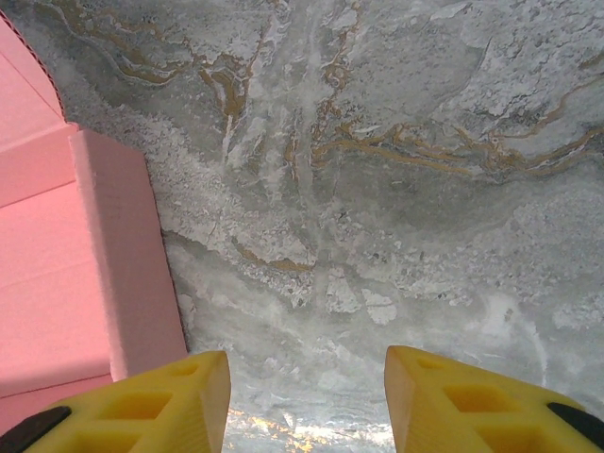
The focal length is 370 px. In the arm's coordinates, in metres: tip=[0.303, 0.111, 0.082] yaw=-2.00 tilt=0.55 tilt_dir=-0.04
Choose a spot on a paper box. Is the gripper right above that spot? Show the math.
Paper box: pixel (89, 310)
Going straight down, the gripper lands at: (342, 318)
Offset right in the picture ≈ -0.126 m
Offset up in the picture ≈ 0.001 m
Picture right, in the arm's axes = (cos(yaw), sin(yaw)) = (cos(-2.00), sin(-2.00)) = (-0.416, -0.909)
Picture up, in the arm's axes = (-sin(yaw), cos(yaw)) = (0.909, -0.416)
Move = offset right * picture right + offset up * picture up = -0.126 * (-0.416, -0.909) + 0.001 * (0.909, -0.416) = (0.053, 0.114) m
Target = tip + move = (0.303, 0.111) + (0.053, 0.114) = (0.356, 0.225) m
Length of the move = sqrt(0.053^2 + 0.114^2) = 0.126 m
Lined up (within 0.02 m)? 0.126 >= 0.02, so no
